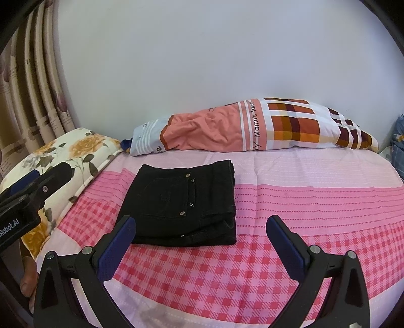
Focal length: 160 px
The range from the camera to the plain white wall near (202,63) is 18.5 inches.
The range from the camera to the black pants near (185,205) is 11.5 inches.
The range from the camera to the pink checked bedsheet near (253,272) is 7.8 inches.
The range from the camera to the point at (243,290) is 7.0 inches.
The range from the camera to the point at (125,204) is 12.7 inches.
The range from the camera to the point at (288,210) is 10.9 inches.
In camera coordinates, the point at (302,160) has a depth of 15.2 inches.
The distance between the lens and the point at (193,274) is 8.5 inches.
